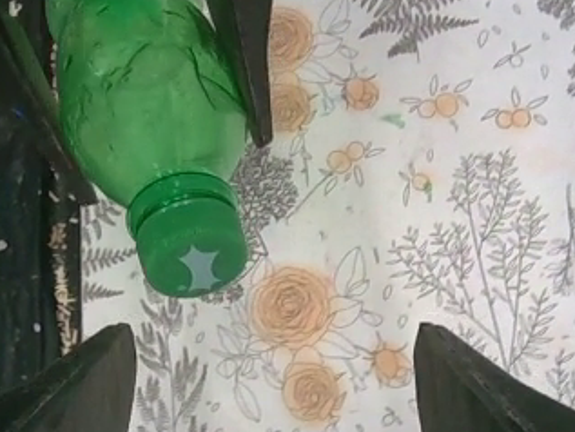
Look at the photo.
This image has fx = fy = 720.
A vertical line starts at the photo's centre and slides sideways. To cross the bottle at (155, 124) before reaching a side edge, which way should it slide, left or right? left
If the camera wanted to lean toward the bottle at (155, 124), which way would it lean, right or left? left
